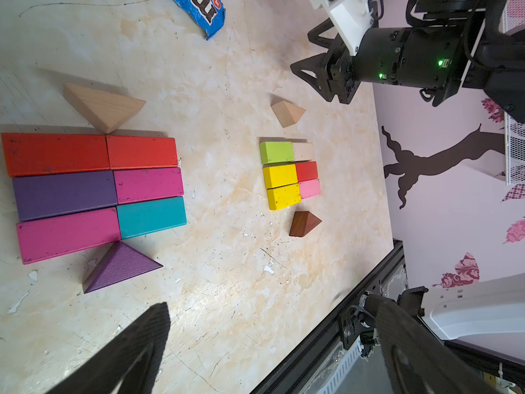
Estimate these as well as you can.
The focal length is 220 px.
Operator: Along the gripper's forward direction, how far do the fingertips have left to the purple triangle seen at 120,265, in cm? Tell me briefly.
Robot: 7.5 cm along the approach axis.
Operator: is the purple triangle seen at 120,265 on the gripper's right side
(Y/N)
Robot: N
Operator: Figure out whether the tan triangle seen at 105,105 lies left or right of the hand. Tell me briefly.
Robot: Should be left.
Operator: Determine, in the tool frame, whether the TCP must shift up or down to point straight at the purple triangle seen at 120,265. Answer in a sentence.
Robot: The gripper should go down.
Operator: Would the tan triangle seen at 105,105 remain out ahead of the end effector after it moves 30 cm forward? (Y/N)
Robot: N
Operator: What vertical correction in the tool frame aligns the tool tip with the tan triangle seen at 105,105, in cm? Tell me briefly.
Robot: 6.4 cm up relative to the gripper axis.
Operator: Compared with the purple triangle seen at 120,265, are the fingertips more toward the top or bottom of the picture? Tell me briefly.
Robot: The fingertips are nearer the bottom of the picture than the purple triangle seen at 120,265.
